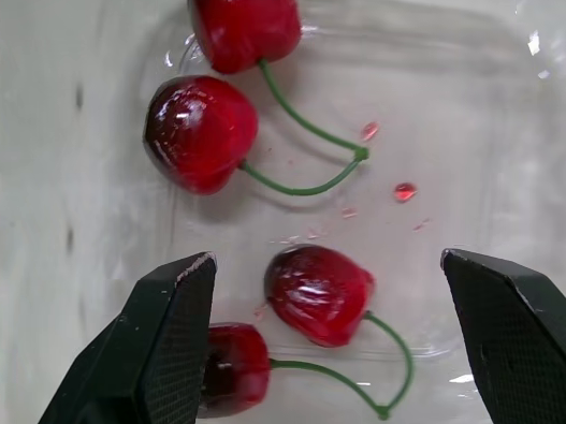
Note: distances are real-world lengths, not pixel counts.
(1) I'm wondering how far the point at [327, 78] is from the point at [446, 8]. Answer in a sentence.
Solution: Taking depth into account, the point at [446, 8] and the point at [327, 78] are 4.3 centimeters apart.
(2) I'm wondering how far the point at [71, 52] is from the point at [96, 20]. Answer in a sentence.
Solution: Taking depth into account, the point at [96, 20] and the point at [71, 52] are 1.2 centimeters apart.
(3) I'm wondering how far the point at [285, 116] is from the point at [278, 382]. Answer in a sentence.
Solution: Taking depth into account, the point at [278, 382] and the point at [285, 116] are 8.6 centimeters apart.
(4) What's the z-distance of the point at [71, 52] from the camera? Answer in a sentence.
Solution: In camera coordinates, the point at [71, 52] has a depth of 12.7 centimeters.
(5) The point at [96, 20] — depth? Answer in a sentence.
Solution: The point at [96, 20] lies at roughly 12.7 centimeters from the camera.
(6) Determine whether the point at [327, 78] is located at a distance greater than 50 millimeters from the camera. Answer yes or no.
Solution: yes
